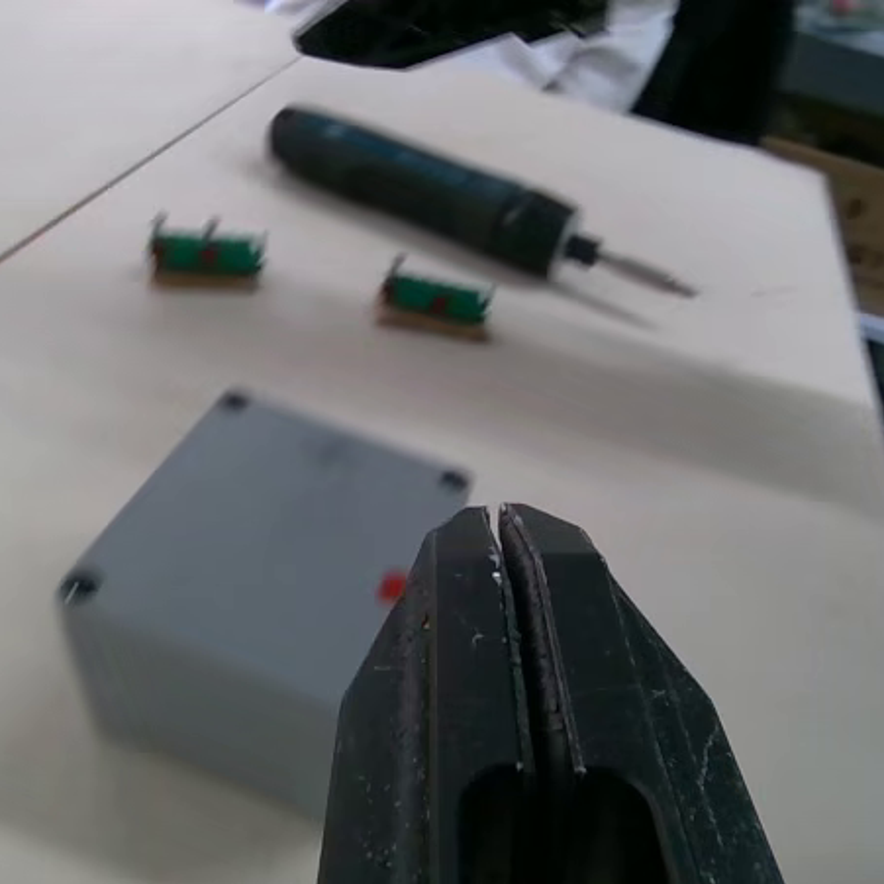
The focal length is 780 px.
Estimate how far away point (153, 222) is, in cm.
35.1
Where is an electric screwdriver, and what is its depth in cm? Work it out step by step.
Position in the image: (496, 216)
Edges: (270, 126), (692, 295)
Span in pixels = sqrt((692 - 270)**2 + (295 - 126)**2) = 455 px
True span ~ 23.3 cm
Distance from the camera = focal length * true span / span in pixels = 780 * 23.3 / 455 = 39.9 cm
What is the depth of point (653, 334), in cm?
36.4
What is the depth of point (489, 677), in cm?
6.4
